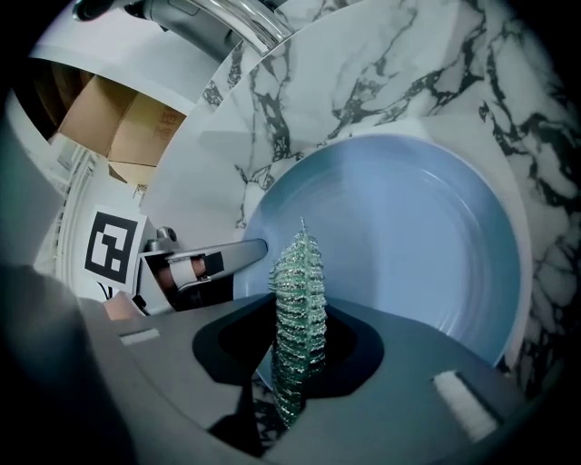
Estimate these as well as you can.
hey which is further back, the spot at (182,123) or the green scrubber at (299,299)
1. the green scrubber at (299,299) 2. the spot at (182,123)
2. the spot at (182,123)
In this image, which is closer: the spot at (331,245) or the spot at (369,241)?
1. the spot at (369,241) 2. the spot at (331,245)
1. the spot at (369,241)
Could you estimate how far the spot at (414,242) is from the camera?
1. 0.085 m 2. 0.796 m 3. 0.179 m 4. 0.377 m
1. 0.085 m
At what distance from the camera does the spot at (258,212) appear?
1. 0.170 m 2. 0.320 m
1. 0.170 m
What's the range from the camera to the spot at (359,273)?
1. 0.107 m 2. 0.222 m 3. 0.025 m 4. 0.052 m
1. 0.107 m
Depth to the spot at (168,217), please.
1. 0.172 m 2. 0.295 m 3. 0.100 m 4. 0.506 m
1. 0.172 m
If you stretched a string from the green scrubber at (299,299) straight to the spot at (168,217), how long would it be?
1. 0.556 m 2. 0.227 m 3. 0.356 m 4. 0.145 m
2. 0.227 m
